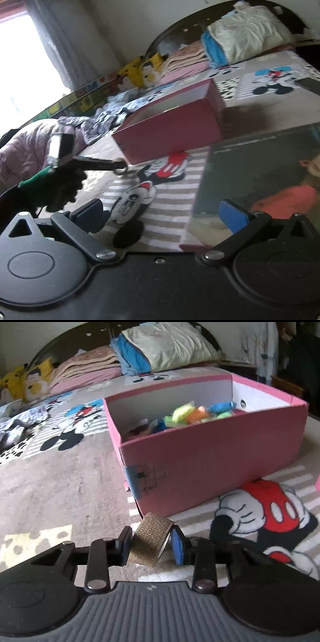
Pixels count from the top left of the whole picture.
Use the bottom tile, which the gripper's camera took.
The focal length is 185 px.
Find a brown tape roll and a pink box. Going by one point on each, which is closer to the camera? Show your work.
Brown tape roll: pixel (150, 539), depth ≈ 13.4 cm
Pink box: pixel (214, 459), depth ≈ 18.0 cm
Compare the depths: 13.4 < 18.0
Closer: brown tape roll
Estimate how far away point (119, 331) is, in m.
1.148
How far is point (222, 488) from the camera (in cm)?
21.5
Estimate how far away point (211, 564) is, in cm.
7.0
